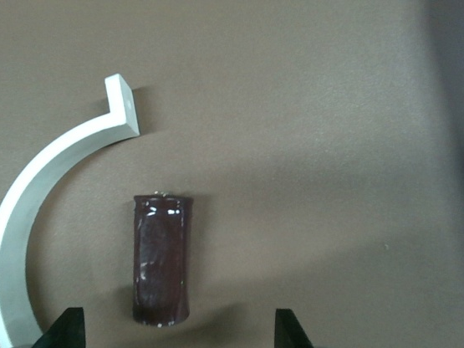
If I put my fingers on the left side of the capacitor seen at (162,258), from the camera's view, are they between the capacitor seen at (162,258) and the white bracket seen at (22,234)? yes
Relative to the capacitor seen at (162,258), is steering to the left a move toward or away from it? toward
If the image is split into two equal columns numbered 0 and 1 from the right, which holds the white bracket seen at (22,234), column 1 or column 0? column 1
